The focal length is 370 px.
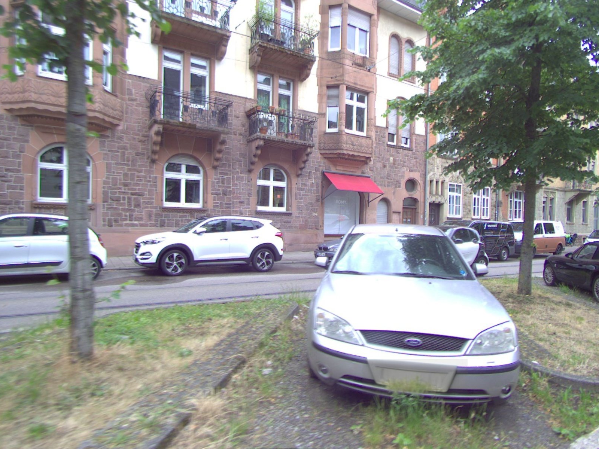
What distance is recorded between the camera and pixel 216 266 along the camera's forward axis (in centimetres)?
1119

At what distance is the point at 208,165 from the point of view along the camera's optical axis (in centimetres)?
1471

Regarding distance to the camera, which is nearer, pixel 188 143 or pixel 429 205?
pixel 188 143

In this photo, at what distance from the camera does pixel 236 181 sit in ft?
50.5

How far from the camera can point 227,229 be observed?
35.0 ft

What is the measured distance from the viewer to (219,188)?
1500 centimetres

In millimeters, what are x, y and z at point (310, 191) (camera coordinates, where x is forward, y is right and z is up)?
(17437, 533, 1494)

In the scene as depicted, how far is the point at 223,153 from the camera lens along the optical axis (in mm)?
15009

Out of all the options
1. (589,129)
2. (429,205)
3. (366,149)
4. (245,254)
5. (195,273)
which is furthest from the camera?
(429,205)

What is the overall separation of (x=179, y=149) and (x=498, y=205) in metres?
21.6

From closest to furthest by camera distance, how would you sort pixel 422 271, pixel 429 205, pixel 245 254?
pixel 422 271
pixel 245 254
pixel 429 205

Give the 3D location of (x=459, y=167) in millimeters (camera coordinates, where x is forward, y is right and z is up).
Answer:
(7387, 3164, 1076)

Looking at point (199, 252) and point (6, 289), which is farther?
point (199, 252)

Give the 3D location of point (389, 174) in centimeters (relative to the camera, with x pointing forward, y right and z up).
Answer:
(2017, 488, 260)

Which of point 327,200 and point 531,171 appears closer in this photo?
point 531,171

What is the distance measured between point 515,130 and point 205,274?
7392mm

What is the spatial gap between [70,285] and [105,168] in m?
6.37

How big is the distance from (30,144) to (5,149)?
2.25ft

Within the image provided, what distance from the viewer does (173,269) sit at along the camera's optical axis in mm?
9799

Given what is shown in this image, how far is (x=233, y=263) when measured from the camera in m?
12.2

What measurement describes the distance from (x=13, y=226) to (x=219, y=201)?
7.75 meters

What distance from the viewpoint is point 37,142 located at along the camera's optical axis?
11.6 metres

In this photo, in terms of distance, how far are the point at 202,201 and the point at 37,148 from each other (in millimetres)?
5700
